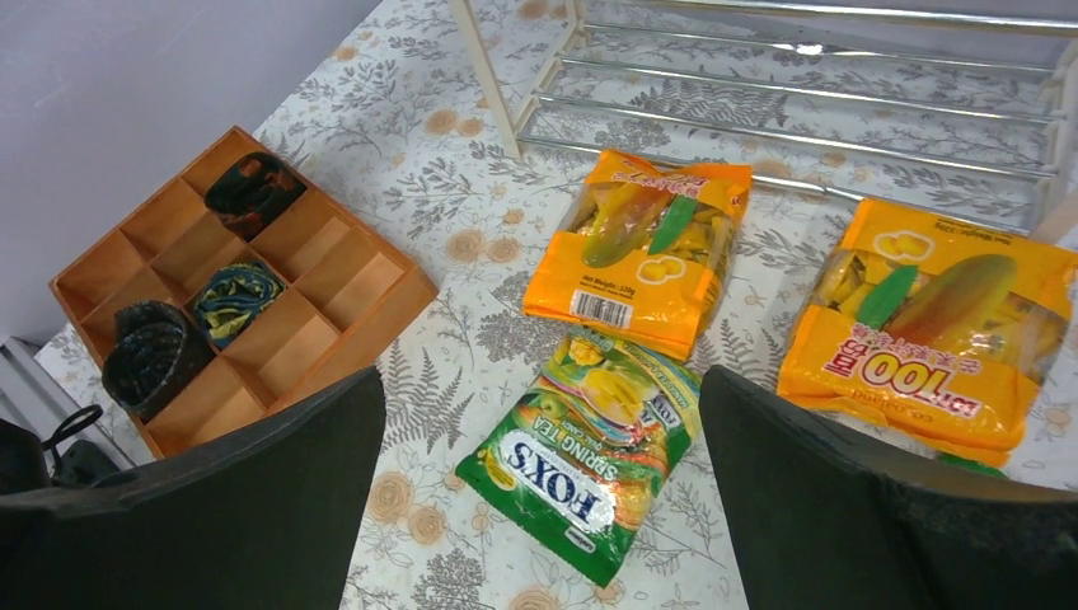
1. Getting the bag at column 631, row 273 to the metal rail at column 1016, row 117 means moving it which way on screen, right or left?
right
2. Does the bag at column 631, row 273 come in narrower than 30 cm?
yep
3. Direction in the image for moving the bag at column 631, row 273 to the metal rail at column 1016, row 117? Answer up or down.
up
